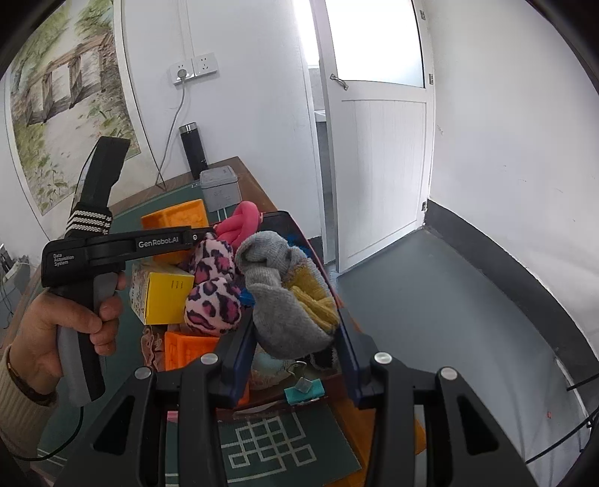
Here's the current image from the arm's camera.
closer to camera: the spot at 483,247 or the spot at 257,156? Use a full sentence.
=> In the depth comparison of the spot at 483,247 and the spot at 257,156, the closer one is the spot at 257,156.
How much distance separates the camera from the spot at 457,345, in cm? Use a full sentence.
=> The range from the camera to the spot at 457,345 is 84.5 centimeters.
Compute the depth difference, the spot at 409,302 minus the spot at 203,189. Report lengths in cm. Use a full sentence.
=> The spot at 409,302 sits deeper in the scene than the spot at 203,189, by 65.9 centimeters.
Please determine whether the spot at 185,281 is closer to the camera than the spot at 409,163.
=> Yes
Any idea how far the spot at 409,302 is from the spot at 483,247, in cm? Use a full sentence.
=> The Euclidean distance from the spot at 409,302 to the spot at 483,247 measures 62.1 centimeters.
